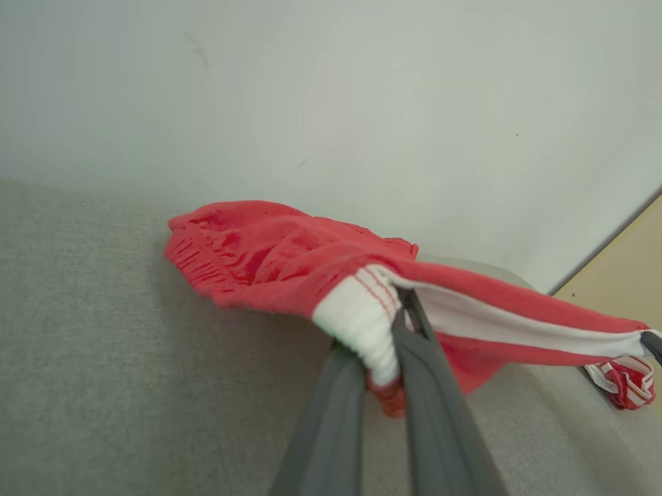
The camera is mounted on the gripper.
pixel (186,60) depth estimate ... 35.7cm
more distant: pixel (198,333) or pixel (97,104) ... pixel (97,104)
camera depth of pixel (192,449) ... 14.1cm
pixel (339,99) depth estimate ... 44.2cm
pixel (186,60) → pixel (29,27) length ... 12.6cm
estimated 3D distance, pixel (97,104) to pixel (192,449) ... 35.9cm
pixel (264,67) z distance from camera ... 38.7cm
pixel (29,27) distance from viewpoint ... 29.8cm
